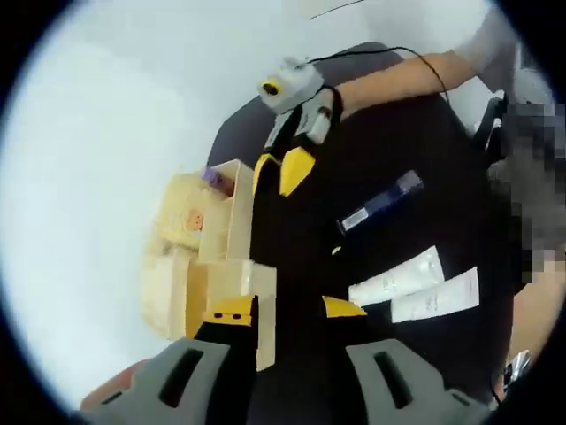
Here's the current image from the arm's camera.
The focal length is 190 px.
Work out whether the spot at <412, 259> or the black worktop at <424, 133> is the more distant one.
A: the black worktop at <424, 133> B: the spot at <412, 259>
A
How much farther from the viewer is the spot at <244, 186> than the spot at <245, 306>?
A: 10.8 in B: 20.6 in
A
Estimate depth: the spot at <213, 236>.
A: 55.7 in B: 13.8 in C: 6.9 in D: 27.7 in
B
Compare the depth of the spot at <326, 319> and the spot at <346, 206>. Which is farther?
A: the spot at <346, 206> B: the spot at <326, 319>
A
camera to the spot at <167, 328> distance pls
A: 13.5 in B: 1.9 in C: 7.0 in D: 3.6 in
C
